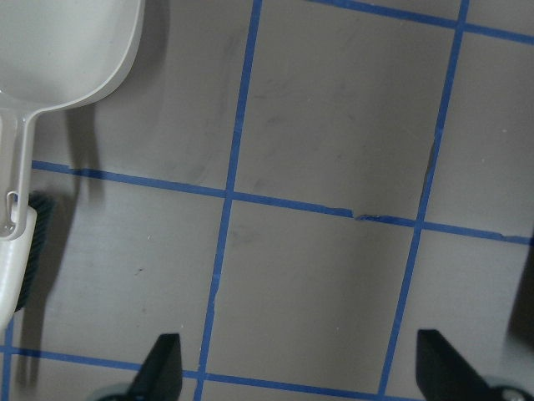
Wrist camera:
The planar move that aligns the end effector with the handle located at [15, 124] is 0.26 metres left and 0.11 metres up.
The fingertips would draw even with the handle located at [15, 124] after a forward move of 0.23 metres.
